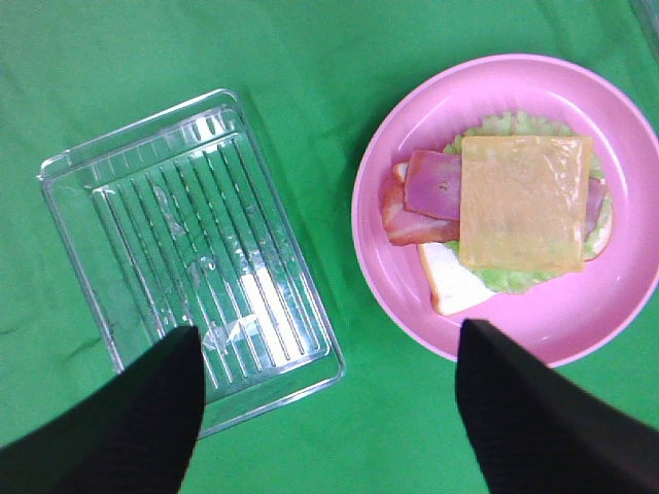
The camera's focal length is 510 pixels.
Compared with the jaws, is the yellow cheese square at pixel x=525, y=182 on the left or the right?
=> Looks like right.
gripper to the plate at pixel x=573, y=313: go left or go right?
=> Right, no doubt.
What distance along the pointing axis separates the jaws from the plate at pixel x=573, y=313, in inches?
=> 8.2 inches ahead.
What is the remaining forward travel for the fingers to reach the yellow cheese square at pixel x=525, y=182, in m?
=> Approximately 0.216 metres.
